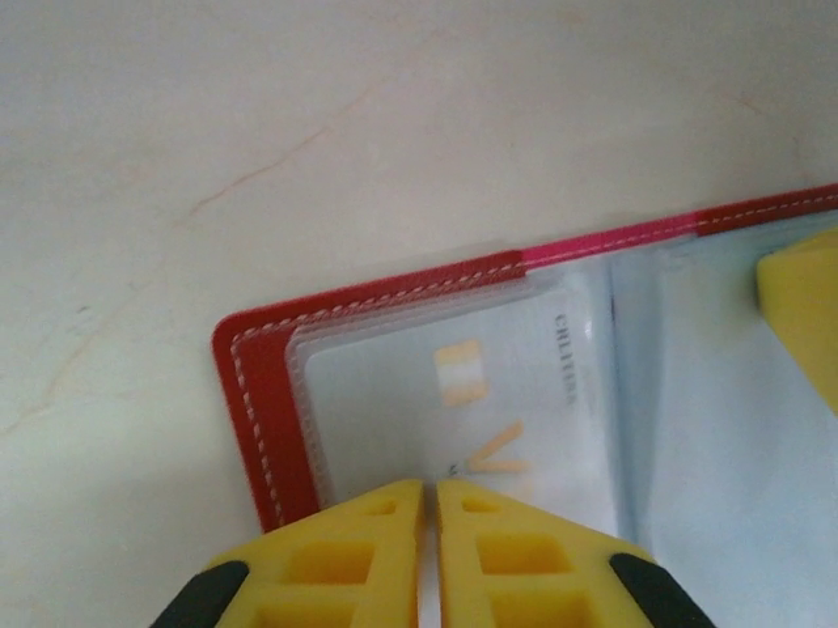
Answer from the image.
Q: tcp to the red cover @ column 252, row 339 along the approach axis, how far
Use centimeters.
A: 0.9 cm
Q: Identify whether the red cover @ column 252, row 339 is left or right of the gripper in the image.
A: left
